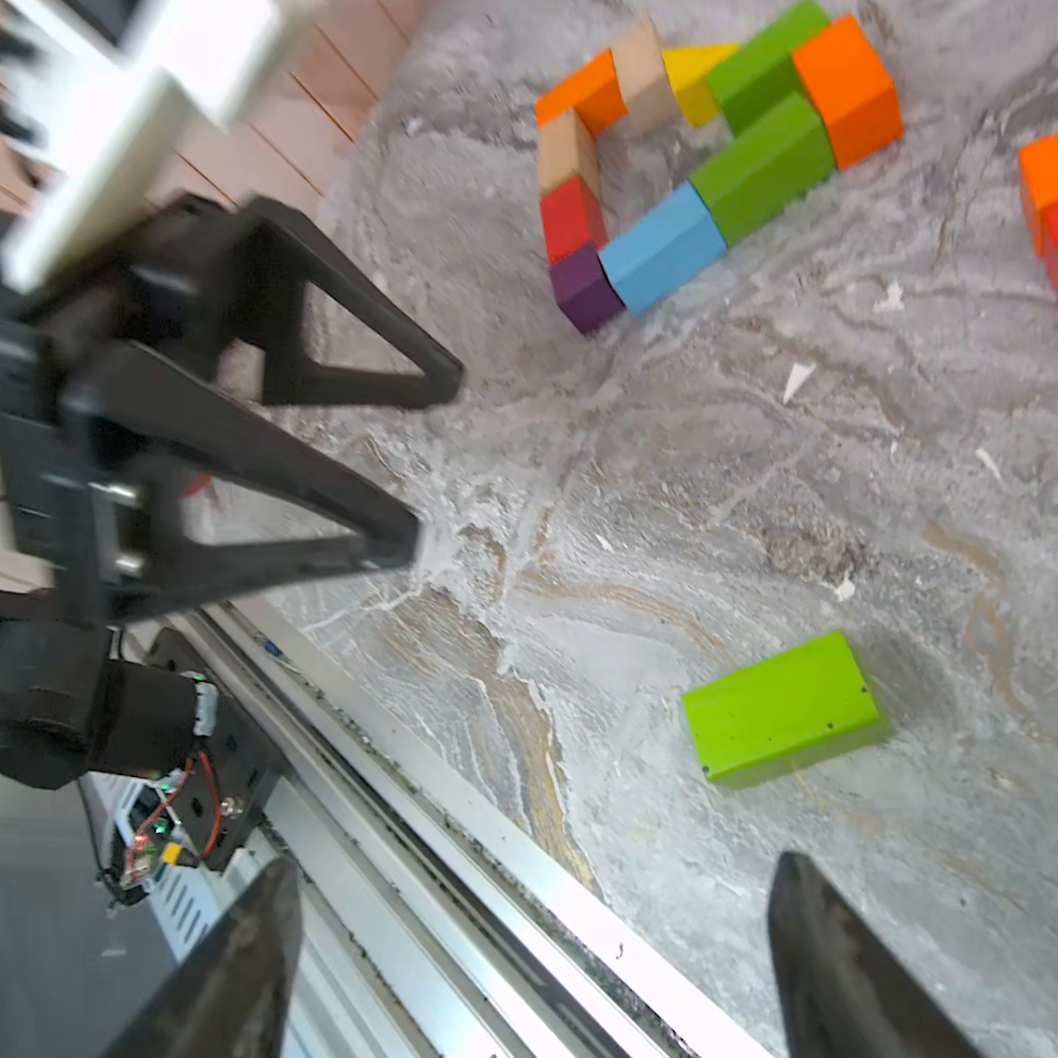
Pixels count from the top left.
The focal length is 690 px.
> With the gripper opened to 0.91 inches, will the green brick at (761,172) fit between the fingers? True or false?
False.
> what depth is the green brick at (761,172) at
About 33.4 centimetres from the camera.
